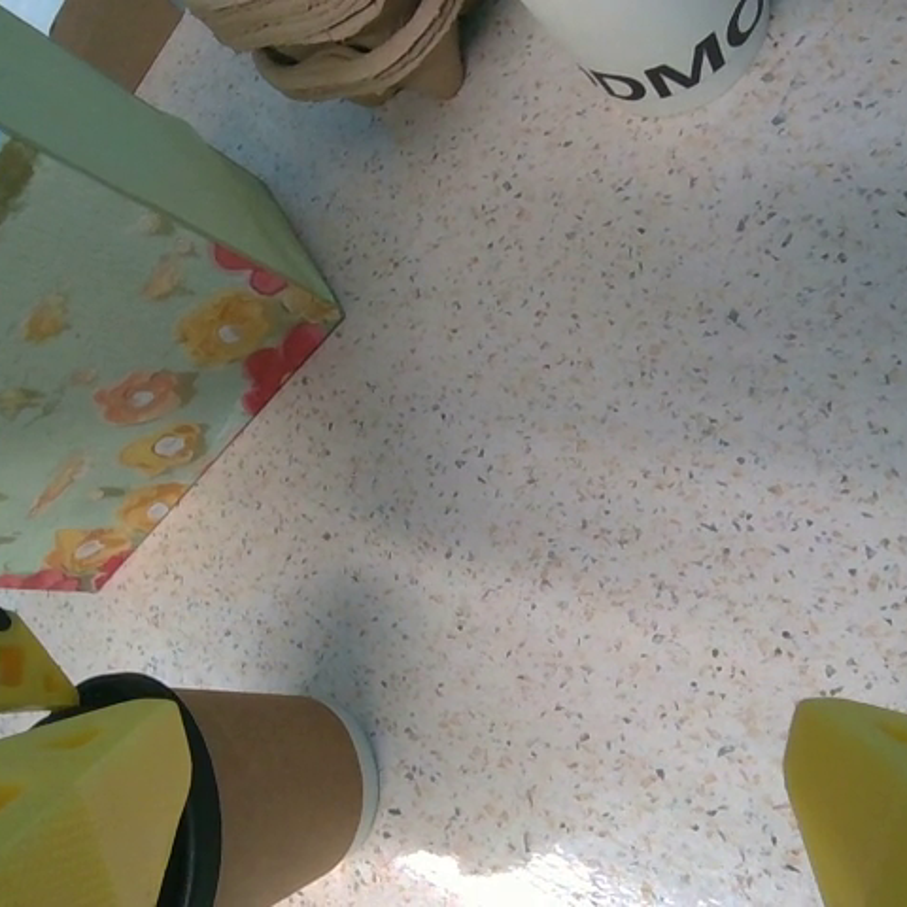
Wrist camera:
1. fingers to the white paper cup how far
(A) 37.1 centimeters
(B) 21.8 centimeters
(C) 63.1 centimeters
B
